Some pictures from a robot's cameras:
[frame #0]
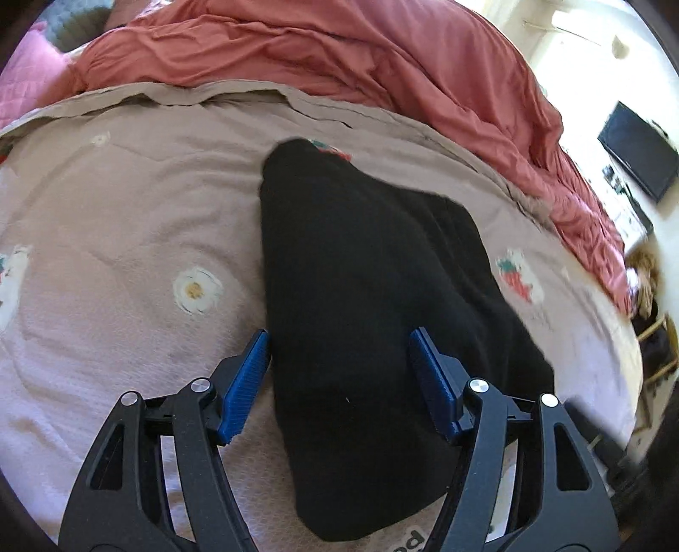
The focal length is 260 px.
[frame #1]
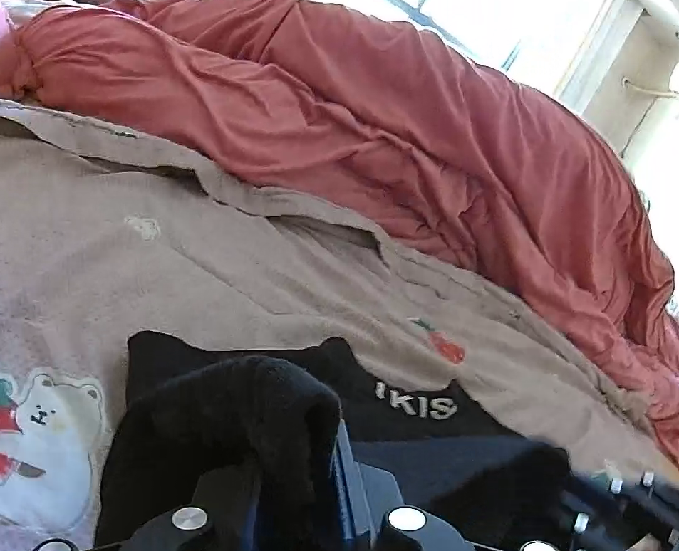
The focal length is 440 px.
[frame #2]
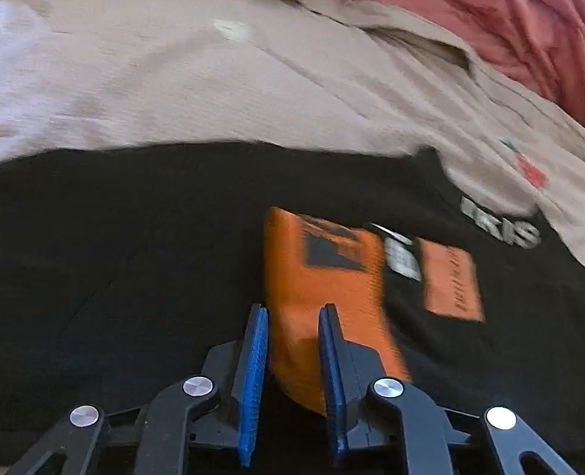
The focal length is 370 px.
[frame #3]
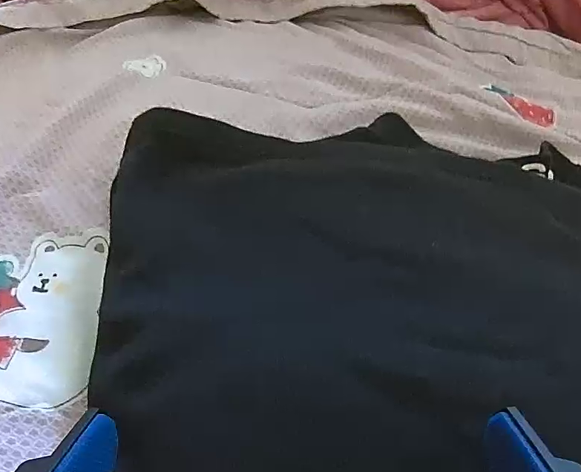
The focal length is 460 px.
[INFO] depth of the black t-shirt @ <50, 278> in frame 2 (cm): 12.0
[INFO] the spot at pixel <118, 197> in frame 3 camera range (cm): 18.5
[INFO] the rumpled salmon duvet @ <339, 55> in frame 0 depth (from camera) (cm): 35.5
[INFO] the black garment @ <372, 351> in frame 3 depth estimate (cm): 14.4
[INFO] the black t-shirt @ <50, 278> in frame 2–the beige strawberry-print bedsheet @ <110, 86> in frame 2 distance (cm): 12.8
